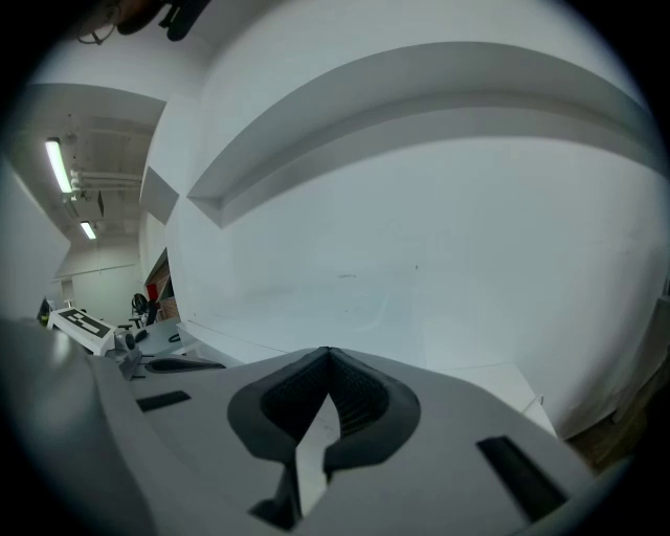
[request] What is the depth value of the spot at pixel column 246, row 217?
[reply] 557mm
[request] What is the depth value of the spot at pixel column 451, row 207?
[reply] 291mm
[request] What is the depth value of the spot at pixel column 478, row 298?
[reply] 285mm
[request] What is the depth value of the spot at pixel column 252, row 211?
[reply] 538mm
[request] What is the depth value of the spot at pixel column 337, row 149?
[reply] 378mm
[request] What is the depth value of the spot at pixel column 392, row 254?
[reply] 361mm
